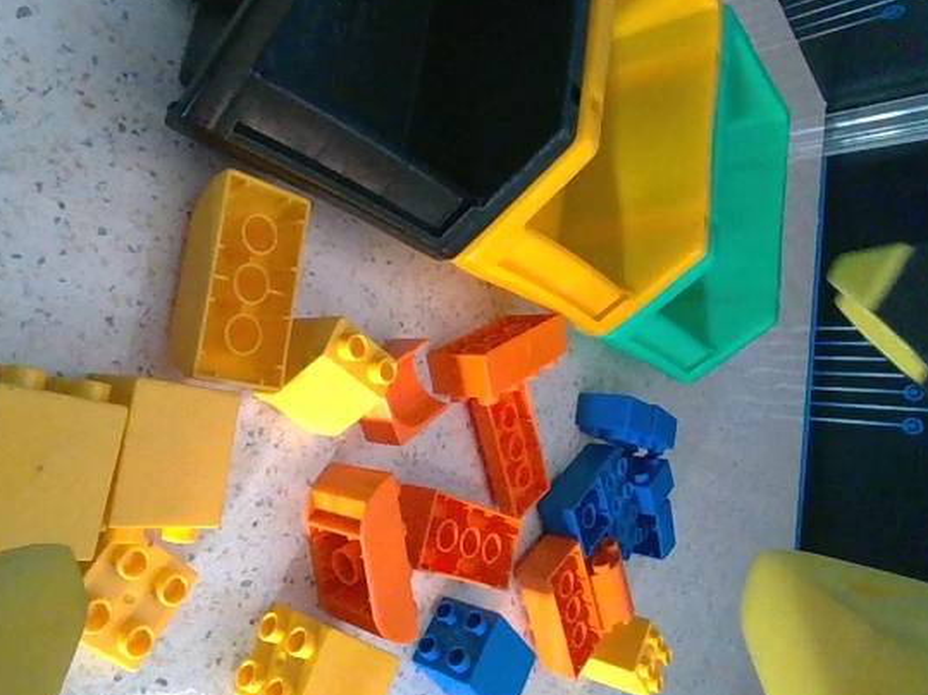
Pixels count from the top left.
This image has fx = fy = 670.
Operator: Where should a robot be, right or left of the yellow plastic brick at 319,680, to push it away from the side edge of the picture it's nearest?
Robot: left
Operator: In standard pixel coordinates, does the blue brick at 472,652 have a smaller x-coordinate than the yellow plastic brick at 319,680?
Robot: no
